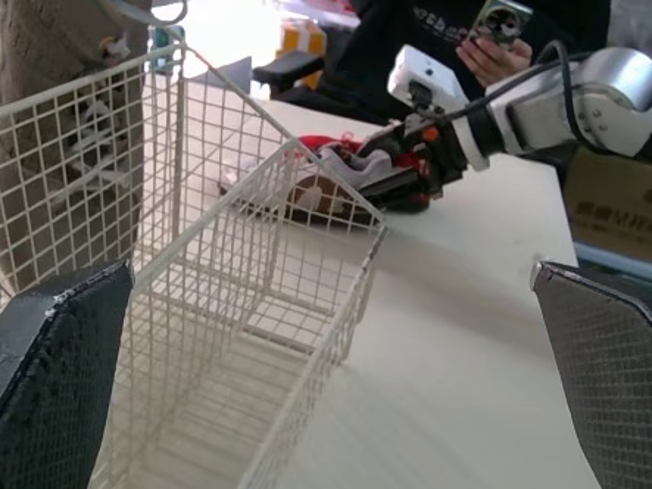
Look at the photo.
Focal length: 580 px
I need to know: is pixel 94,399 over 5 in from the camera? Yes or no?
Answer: No.
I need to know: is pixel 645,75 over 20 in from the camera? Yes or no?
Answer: No.
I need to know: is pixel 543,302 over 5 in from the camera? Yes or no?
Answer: No.
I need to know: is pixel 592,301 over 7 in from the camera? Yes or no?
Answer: No.
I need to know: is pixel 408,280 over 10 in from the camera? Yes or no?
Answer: Yes.
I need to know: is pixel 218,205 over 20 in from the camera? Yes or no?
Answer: No.
